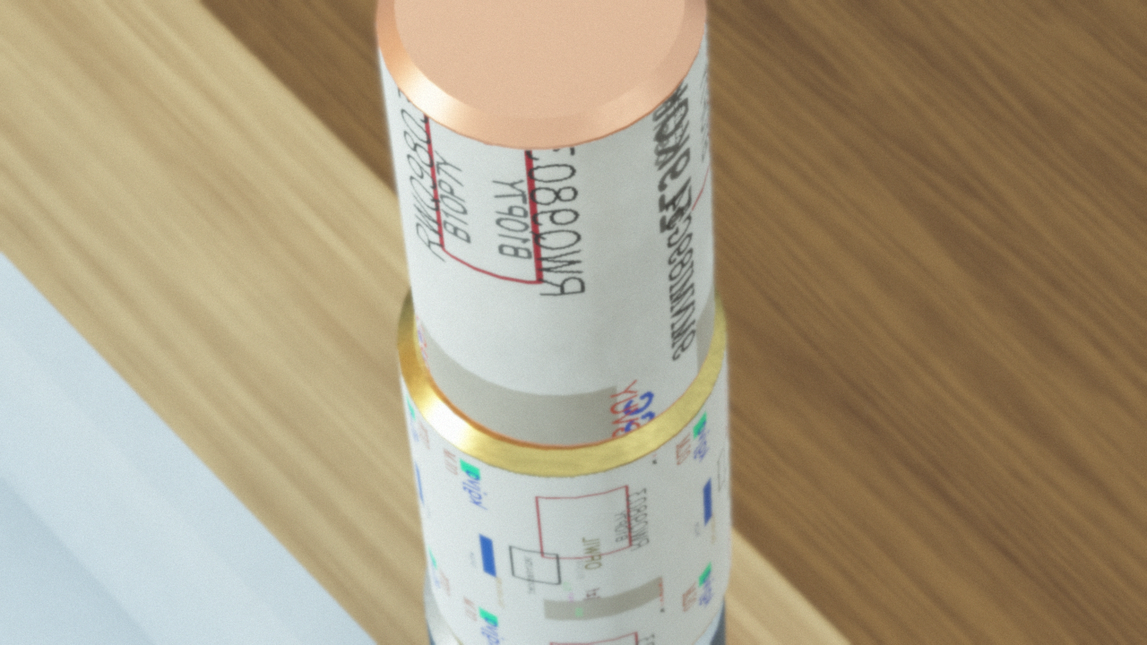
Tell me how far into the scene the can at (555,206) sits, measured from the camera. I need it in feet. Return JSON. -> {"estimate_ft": 2.8}
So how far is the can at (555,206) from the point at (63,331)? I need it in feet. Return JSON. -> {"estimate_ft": 1.0}
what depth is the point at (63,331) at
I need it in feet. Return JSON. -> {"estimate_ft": 3.6}
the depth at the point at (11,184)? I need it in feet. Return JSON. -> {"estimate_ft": 4.2}
